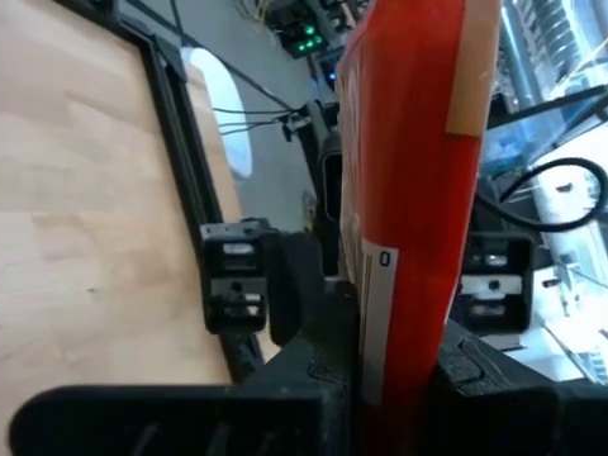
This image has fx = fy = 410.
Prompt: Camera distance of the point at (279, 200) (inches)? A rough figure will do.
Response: 125 inches, roughly.

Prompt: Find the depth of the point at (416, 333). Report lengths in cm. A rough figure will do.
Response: 6 centimetres or so.

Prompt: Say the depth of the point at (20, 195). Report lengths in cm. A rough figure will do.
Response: It's roughly 38 centimetres from the lens.

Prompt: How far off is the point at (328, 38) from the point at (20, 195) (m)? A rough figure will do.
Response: I'd say 5.28 metres.

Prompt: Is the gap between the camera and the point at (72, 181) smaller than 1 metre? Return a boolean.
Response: true

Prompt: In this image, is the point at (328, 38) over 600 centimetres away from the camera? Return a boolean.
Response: false

